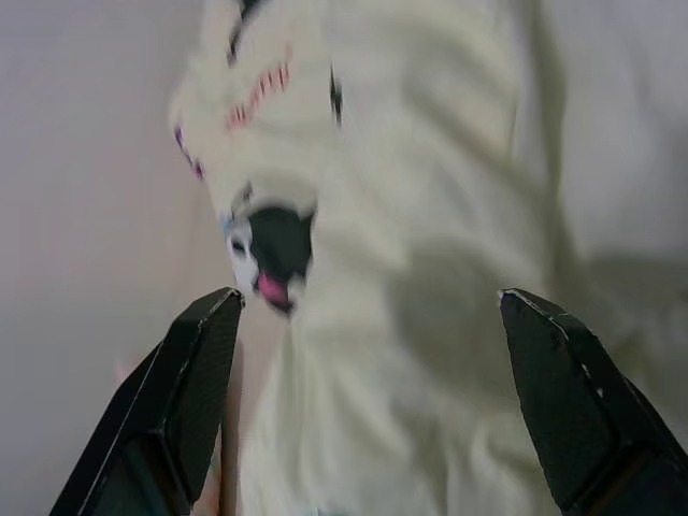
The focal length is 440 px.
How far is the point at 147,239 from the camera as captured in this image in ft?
2.939

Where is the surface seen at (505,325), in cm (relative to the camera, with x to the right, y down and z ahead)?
(3.8, 1.7, 10.8)

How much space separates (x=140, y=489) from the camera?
0.216 ft

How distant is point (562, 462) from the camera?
3.21 inches

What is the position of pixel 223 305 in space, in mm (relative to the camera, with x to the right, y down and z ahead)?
(-27, 11, 96)

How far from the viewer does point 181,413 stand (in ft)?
0.231

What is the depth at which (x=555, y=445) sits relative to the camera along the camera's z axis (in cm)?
8.4

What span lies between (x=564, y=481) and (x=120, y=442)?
76 mm

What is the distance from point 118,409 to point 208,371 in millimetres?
17

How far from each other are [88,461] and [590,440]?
79mm

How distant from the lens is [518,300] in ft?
0.337

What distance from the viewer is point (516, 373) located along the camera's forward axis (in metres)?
0.103

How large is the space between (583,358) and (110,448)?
78 millimetres

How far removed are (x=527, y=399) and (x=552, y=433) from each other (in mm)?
12

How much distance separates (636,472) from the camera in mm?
67

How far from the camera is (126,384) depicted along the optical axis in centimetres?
7.6

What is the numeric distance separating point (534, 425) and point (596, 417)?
0.075 feet

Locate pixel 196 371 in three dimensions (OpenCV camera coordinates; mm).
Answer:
(-27, 20, 78)
